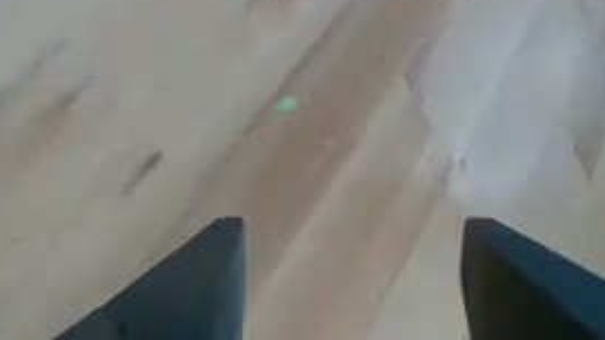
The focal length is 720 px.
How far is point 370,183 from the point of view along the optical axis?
245mm

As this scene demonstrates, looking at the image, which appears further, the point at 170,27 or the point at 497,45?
the point at 497,45

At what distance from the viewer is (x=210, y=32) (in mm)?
204

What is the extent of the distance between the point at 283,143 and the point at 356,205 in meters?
0.037

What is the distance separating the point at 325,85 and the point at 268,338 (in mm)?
82

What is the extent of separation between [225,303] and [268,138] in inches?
5.21

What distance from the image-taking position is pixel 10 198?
16.0 cm

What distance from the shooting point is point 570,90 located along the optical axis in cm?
36.1

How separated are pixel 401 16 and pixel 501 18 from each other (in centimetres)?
7.5

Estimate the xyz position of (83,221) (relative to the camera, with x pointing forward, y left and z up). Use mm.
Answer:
(172, 52, -12)

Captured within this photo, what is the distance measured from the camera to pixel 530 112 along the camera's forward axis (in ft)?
1.078

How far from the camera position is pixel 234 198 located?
0.204 metres

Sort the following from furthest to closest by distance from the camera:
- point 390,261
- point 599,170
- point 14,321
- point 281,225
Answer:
point 599,170
point 390,261
point 281,225
point 14,321

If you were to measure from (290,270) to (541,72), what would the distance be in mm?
188

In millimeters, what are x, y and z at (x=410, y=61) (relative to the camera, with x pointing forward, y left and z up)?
(269, -41, 41)

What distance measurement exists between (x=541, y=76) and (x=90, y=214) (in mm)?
242

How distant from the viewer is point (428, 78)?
0.905ft

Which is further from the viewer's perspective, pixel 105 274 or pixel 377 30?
pixel 377 30

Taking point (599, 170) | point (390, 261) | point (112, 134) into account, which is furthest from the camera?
point (599, 170)

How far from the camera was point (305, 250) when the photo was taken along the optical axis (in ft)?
0.727

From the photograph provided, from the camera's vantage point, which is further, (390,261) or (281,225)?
(390,261)

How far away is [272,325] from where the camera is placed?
0.209 metres

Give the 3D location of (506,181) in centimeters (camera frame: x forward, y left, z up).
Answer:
(30.8, -8.7, -0.4)
